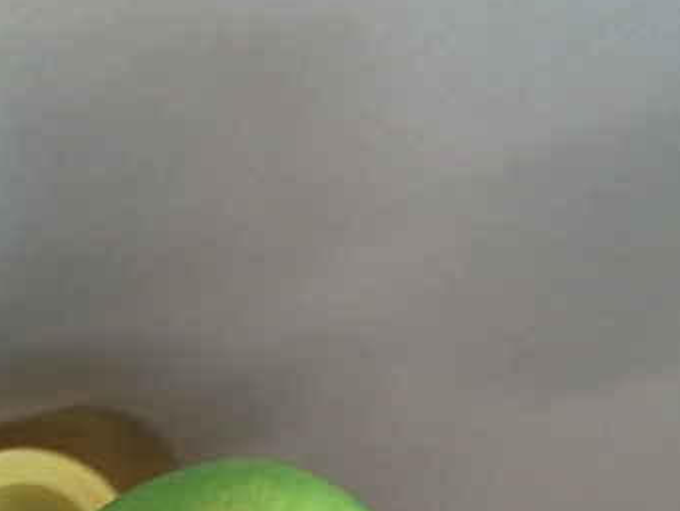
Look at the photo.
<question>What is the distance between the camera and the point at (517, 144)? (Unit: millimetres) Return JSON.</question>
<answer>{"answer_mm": 271}</answer>
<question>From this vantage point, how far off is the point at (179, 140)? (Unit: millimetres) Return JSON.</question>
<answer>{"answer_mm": 266}</answer>
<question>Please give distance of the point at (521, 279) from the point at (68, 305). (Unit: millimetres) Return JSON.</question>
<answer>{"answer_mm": 167}</answer>
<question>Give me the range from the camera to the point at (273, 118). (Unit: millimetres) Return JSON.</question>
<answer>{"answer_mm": 265}</answer>
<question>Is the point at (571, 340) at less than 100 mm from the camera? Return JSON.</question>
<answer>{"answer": false}</answer>
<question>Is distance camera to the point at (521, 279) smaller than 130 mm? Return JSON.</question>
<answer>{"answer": false}</answer>
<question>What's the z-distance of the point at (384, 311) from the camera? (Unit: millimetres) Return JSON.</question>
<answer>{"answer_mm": 287}</answer>
